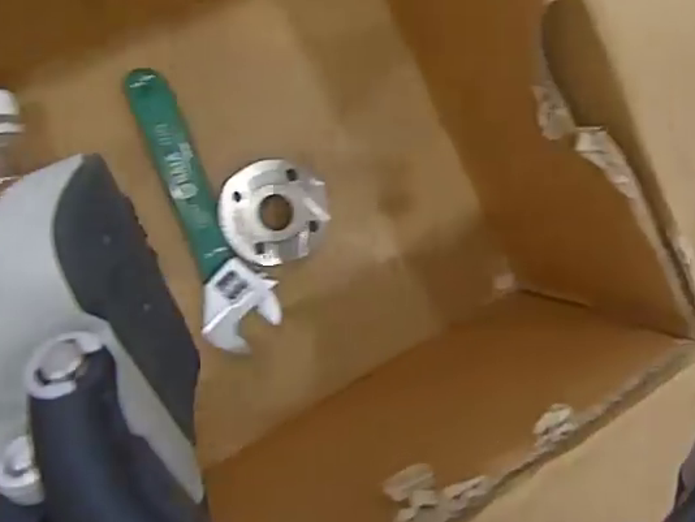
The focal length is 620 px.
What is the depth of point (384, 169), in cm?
35.3
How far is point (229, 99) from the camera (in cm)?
32.9
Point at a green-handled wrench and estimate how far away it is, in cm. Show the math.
Location: (232, 293)
Opposite edges: (161, 75), (242, 317)
Apparent span = √((242 − 161)² + (317 − 75)²) = 255 px
Actual span ≈ 12.8 cm
Distance from the camera = focal length × actual span ÷ apparent span = 620 × 12.8 ÷ 255 = 31.1 cm
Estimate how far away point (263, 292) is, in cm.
31.8
